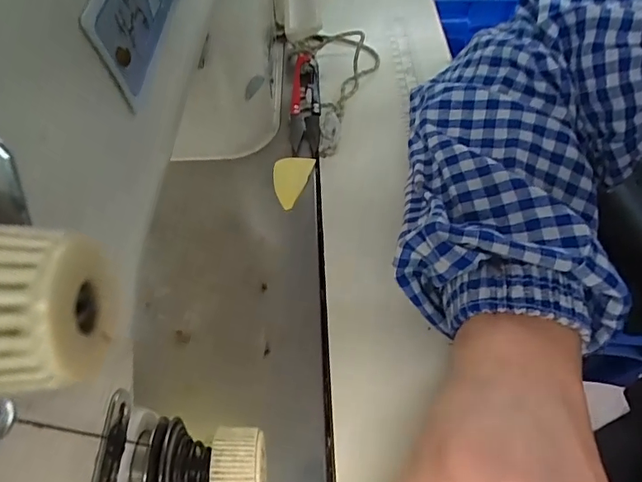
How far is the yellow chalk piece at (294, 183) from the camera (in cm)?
33.0
